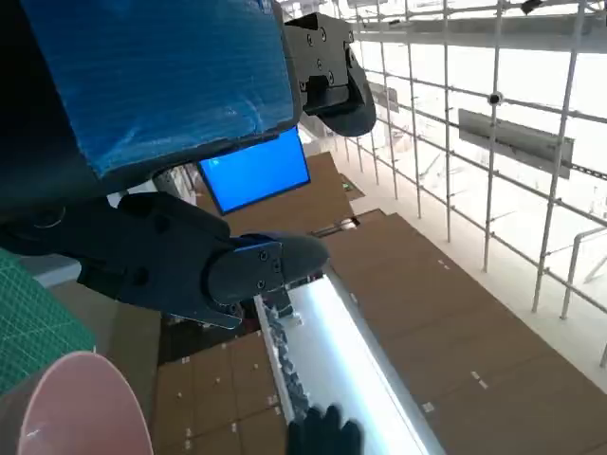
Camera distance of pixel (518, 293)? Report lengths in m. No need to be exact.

That's 2.9 m.

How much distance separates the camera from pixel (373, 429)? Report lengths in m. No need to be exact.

Maybe 2.2 m.

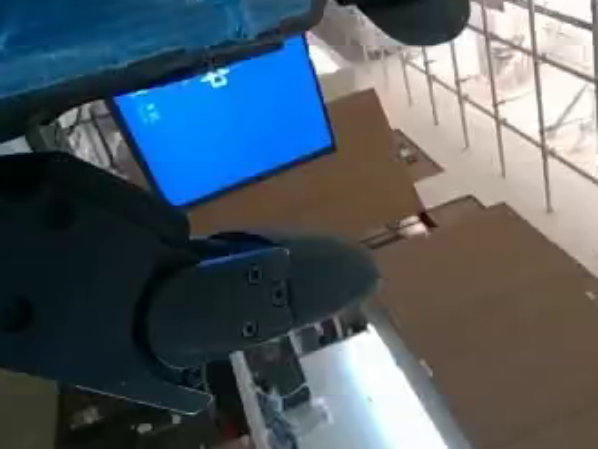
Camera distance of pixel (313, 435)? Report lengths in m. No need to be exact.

That's 3.0 m.

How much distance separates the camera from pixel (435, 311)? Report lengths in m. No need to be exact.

Maybe 3.1 m.

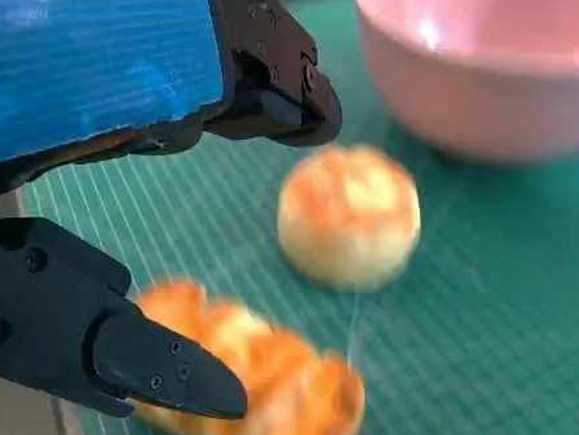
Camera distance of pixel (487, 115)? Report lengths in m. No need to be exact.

That's 0.3 m.

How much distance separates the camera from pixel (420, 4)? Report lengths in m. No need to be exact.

Maybe 0.4 m.

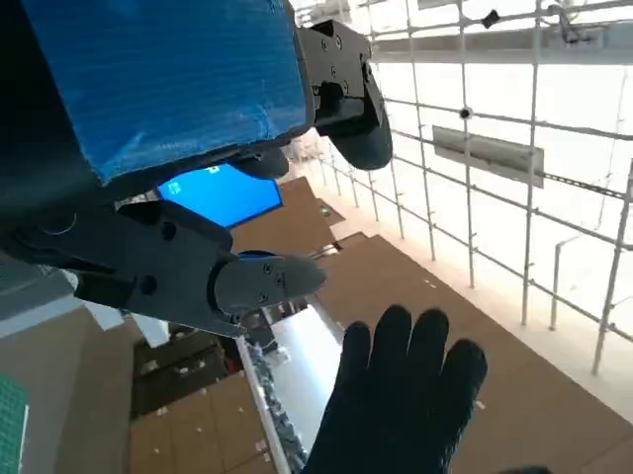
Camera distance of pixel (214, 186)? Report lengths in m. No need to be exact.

That's 1.1 m.

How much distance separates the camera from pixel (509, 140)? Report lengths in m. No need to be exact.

Maybe 2.5 m.

